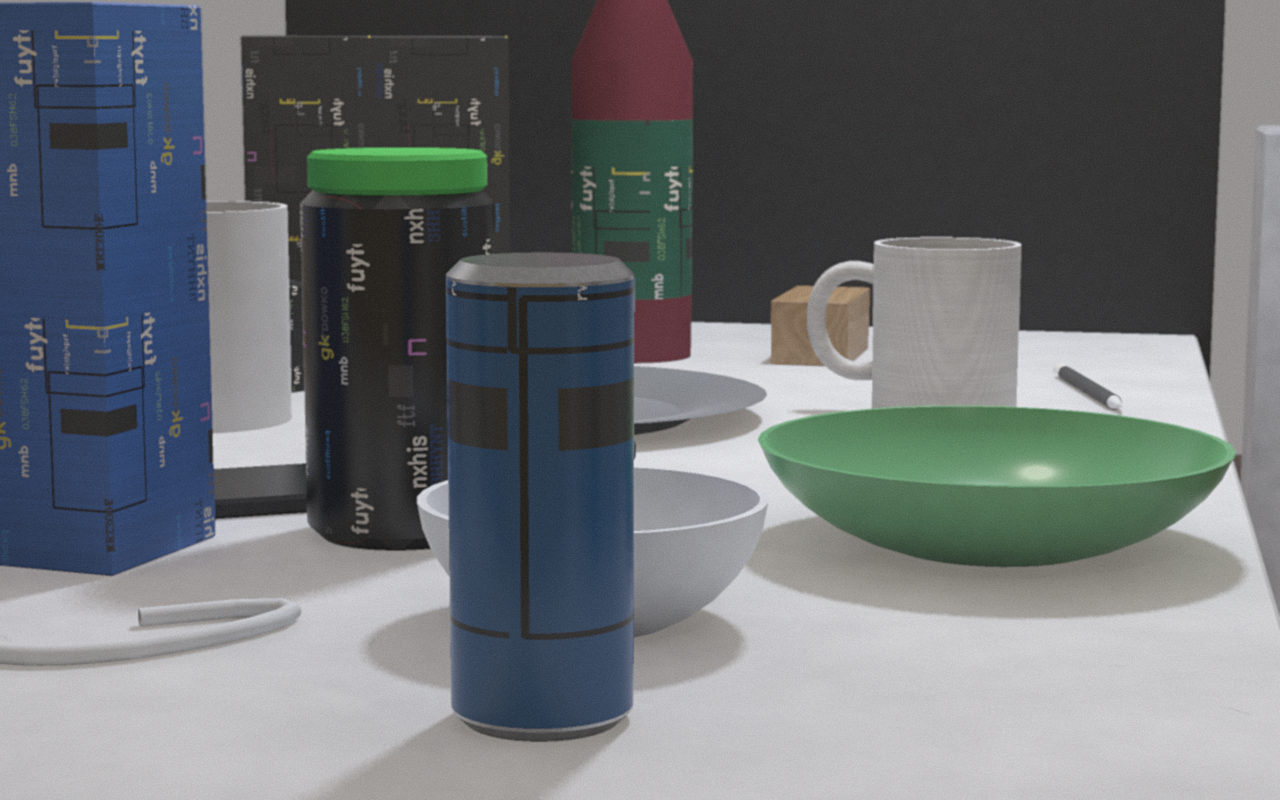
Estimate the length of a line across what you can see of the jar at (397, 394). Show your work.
Real size ~ 15.4 cm
Endpoints: (397, 148), (397, 550)
Size in pixels = 550 - 148 = 402 px
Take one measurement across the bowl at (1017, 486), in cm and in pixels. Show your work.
Real size ~ 16.0 cm
Endpoints: (780, 480), (1211, 492)
Size in pixels = sqrt((1211 - 780)**2 + (492 - 480)**2) = 431 px
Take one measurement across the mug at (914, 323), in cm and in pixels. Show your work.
Real size ~ 11.4 cm
Endpoints: (807, 323), (1018, 323)
Size in pixels = 1018 - 807 = 211 px
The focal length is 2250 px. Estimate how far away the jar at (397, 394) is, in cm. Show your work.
Depth = focal length * real size / size in pixels = 2250 * 15.4 / 402 = 86.2 cm
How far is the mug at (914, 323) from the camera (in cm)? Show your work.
Depth = focal length * real size / size in pixels = 2250 * 11.4 / 211 = 121.6 cm
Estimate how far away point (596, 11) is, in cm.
139.0
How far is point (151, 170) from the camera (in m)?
0.839
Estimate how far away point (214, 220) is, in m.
1.125
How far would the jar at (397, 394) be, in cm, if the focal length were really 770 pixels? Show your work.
Depth = focal length * real size / size in pixels = 770 * 15.4 / 402 = 29.5 cm
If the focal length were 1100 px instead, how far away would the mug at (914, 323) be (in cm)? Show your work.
Depth = focal length * real size / size in pixels = 1100 * 11.4 / 211 = 59.4 cm
